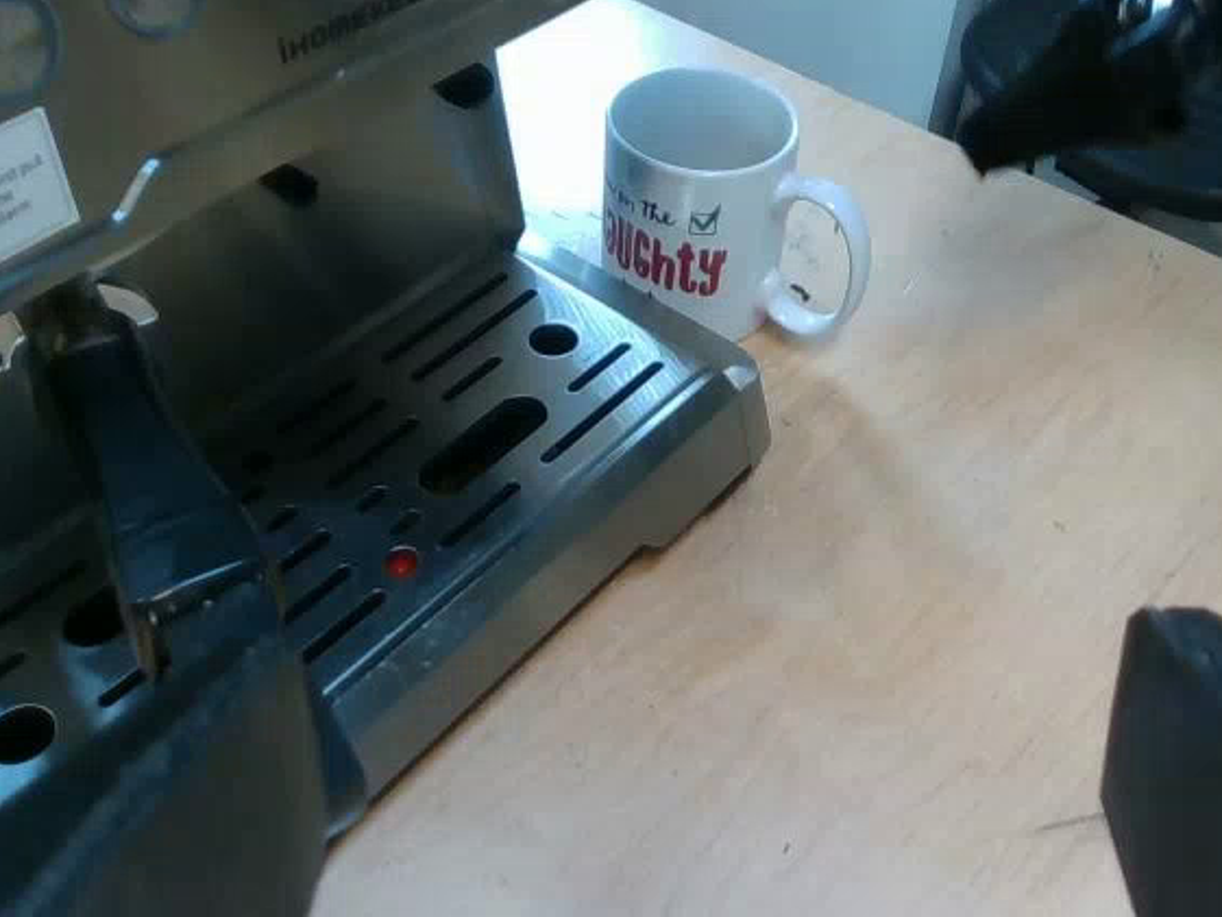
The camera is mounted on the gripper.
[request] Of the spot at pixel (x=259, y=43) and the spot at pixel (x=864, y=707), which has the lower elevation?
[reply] spot at pixel (x=864, y=707)
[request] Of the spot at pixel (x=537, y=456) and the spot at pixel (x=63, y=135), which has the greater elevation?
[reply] spot at pixel (x=63, y=135)
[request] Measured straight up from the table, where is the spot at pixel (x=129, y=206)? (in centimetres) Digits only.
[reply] 23.3
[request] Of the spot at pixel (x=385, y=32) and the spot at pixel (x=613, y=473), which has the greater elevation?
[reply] spot at pixel (x=385, y=32)
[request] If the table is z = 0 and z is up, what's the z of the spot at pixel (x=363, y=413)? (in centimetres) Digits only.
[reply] 5.6
